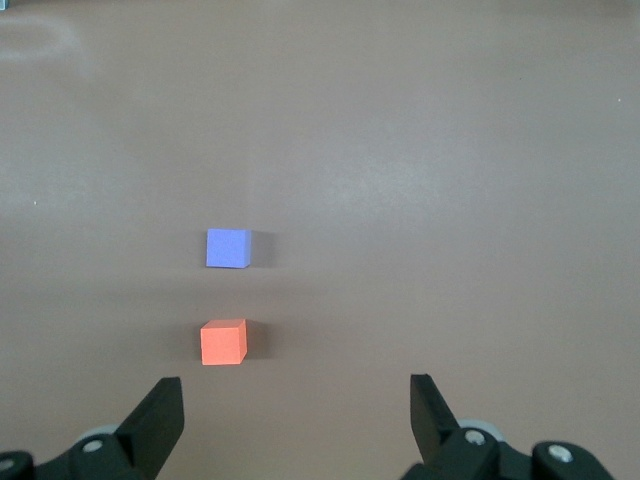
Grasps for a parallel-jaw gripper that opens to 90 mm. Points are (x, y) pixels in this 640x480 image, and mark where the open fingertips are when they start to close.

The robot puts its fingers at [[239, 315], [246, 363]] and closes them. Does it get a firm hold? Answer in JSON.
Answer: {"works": true}

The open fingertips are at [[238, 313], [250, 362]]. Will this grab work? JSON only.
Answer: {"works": true}

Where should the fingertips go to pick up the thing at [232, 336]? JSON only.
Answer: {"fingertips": [[210, 317], [250, 352]]}

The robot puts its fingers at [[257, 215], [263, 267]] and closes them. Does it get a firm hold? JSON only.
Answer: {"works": false, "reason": "slips"}

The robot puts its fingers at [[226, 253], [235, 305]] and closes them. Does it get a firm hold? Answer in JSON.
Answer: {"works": false, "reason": "finger_hits_object"}

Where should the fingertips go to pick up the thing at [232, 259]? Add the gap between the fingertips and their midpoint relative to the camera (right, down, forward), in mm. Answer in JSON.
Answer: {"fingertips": [[229, 271], [231, 223]], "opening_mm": 79, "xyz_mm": [-154, 10, 649]}

